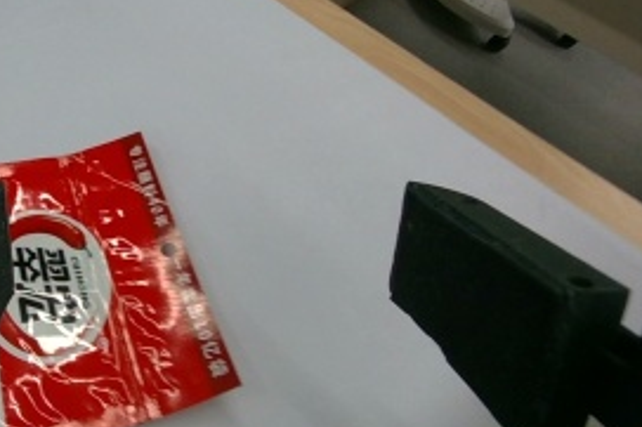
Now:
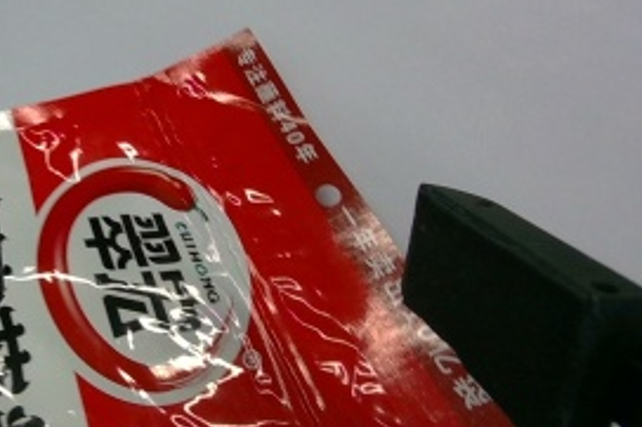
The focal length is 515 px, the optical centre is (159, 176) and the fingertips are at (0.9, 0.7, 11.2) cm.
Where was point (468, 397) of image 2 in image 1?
[216, 371]
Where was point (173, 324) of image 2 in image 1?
[59, 318]
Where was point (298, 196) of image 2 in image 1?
[150, 249]
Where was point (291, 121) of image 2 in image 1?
[156, 198]
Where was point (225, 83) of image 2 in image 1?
[119, 167]
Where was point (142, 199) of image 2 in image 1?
[52, 238]
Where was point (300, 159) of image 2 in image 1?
[156, 224]
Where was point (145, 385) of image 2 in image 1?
[36, 352]
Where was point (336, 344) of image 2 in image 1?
[152, 338]
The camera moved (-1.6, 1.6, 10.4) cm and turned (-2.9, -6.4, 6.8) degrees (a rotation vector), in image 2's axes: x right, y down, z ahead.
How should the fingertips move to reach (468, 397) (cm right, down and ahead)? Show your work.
Match in image 1: (216, 371)
Lens distortion: small
Without the rotation = (216, 371) rotated by (2.9, 6.4, -6.8) degrees = (295, 334)
Shift in x = 295 - 468 = -173 px
Pixels from centre = 295 - 159 = 136 px
Depth = (focal length * move right - pixels from centre * move ahead) / shift = (515 * (-1.6) - 136 * 10.4) / (-173) = (-824 - 1414.4) / (-173) = -2238.4 / (-173) = 12.9 cm
Right of the camera = (x - centre x) * depth / focal length = (468 - 159) * 12.9 / 515 = 7.7 cm
Down from the camera = (y - centre y) * depth / focal length = (397 - 176) * 12.9 / 515 = 5.5 cm
From the fingertips = (right, down, depth) - fingertips = (7.7, 5.5, 12.9) - (0.9, 0.7, 11.2) = (6.8, 4.8, 1.7) cm
Between the fingers? no
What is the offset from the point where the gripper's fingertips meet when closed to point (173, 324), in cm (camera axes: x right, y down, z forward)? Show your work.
Match in image 1: (59, 318)
Lens distortion: small
Without the rotation = (59, 318) rotated by (2.9, 6.4, -6.8) degrees = (134, 296)
Shift in x = 134 - 173 = -39 px
Pixels from centre = 134 - 159 = -25 px
Depth = (focal length * move right - pixels from centre * move ahead) / shift = (515 * (-1.6) - (-25) * 10.4) / (-39) = (-824 - (-260)) / (-39) = -564 / (-39) = 14.5 cm
Right of the camera = (x - centre x) * depth / focal length = (173 - 159) * 14.5 / 515 = 0.4 cm
Down from the camera = (y - centre y) * depth / focal length = (324 - 176) * 14.5 / 515 = 4.2 cm
From the fingertips = (right, down, depth) - fingertips = (0.4, 4.2, 14.5) - (0.9, 0.7, 11.2) = (-0.5, 3.5, 3.3) cm
Between the fingers? no
